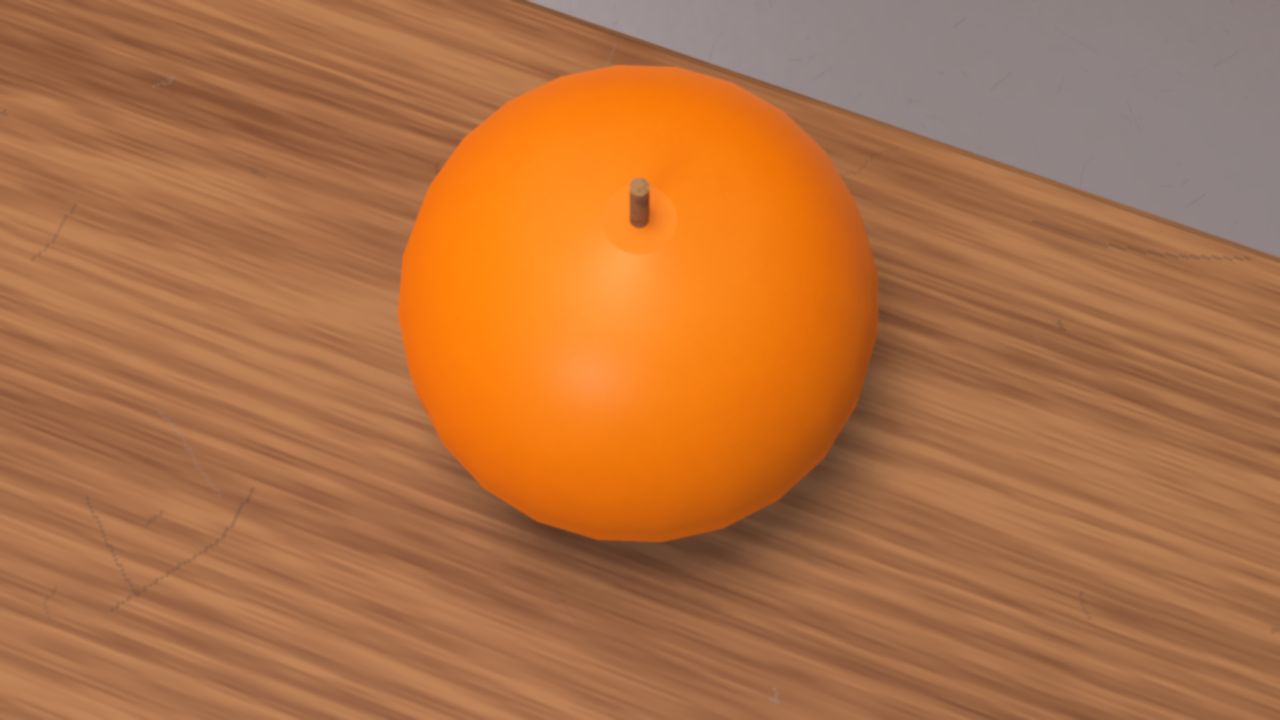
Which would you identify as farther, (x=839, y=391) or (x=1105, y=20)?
(x=1105, y=20)

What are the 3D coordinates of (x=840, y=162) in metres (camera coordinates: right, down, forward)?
(0.032, -0.032, 0.329)

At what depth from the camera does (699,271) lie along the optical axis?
258 millimetres

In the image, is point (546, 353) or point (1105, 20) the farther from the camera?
point (1105, 20)

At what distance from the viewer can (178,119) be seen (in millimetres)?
331

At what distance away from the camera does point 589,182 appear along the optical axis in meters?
0.26

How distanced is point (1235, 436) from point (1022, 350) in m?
0.04

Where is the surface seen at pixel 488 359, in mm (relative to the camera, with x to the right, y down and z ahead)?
(-19, 0, 262)

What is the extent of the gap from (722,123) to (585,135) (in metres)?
0.02

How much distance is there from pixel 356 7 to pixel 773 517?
0.11 meters

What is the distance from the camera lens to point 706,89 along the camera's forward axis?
0.27m

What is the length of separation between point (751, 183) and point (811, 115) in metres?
0.07

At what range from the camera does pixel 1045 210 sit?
326 mm

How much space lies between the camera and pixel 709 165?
0.862ft

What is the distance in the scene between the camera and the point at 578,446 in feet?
0.86

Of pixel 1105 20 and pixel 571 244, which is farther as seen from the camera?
pixel 1105 20

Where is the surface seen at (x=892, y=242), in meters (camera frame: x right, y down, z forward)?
(0.040, -0.019, 0.324)

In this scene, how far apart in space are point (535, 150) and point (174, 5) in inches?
3.96

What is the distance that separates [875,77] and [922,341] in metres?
0.71

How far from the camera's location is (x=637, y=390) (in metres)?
0.26

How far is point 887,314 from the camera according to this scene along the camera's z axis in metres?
0.32
